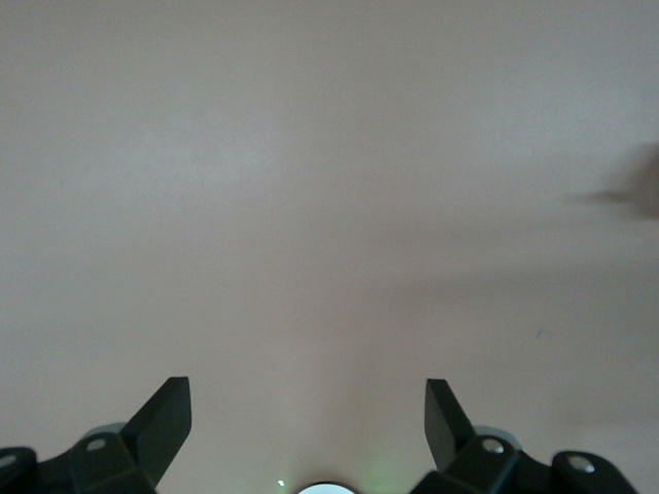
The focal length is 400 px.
[request] what is the distance from camera to the point at (415, 284) minus the distance to the point at (460, 466)
(Unit: cm) Roughly is fine. Return JSON.
[reply] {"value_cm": 55}
[request] Report the point-to-point distance between the point at (415, 284) and the point at (423, 443). (Unit: cm) Roughly is fine. Return JSON.
[reply] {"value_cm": 29}
[request] How far back from the lens is the point at (214, 274), in cm? Roughly is fine. Return JSON.
[reply] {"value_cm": 65}
[request] Tell me the distance between the camera and the point at (423, 443). (Unit: cm) Roughly is fine. Return JSON.
[reply] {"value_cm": 70}
